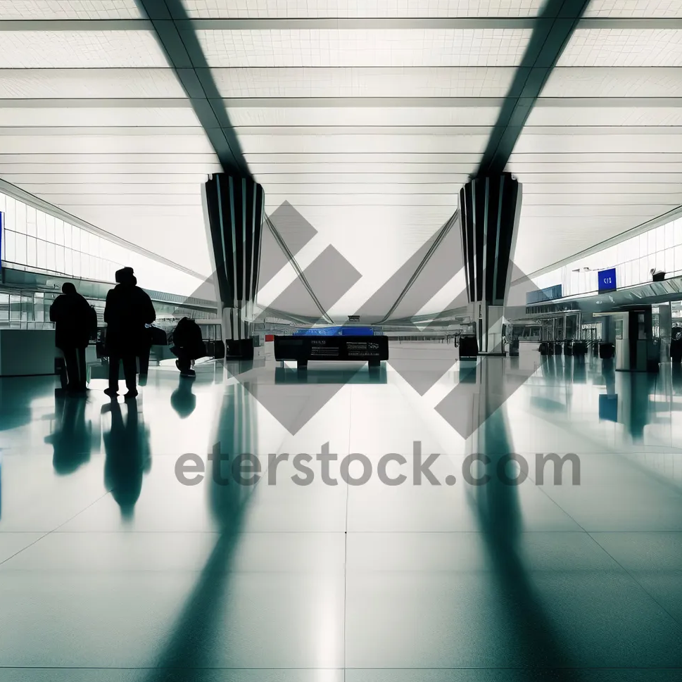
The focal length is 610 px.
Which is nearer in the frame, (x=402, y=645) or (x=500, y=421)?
(x=402, y=645)

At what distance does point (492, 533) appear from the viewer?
2.72 m

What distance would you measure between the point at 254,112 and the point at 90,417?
516 inches

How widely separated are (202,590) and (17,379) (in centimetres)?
1234

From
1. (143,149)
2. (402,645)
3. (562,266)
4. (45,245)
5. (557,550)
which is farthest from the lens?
(562,266)

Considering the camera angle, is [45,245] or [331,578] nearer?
[331,578]

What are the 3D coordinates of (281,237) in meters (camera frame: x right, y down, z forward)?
(-3.94, -6.90, 40.74)

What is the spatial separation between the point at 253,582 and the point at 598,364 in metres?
22.7

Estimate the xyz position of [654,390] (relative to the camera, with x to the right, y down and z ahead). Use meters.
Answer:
(5.44, 0.87, 10.30)

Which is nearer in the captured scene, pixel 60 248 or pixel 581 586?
pixel 581 586

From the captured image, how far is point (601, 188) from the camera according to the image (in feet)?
87.1

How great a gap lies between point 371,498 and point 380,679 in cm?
170

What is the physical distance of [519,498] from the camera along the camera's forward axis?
10.8 ft

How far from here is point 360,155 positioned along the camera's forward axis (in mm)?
21850

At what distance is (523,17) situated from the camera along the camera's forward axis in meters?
11.9

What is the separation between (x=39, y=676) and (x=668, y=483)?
10.9 ft

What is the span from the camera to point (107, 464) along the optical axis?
427 cm

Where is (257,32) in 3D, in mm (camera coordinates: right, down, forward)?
(-1730, -6487, 12807)

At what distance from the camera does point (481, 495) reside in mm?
3347

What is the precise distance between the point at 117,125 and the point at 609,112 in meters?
14.9

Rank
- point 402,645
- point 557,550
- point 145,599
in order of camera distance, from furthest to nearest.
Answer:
point 557,550
point 145,599
point 402,645

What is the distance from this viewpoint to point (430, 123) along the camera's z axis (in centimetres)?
1833

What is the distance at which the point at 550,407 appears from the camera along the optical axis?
297 inches
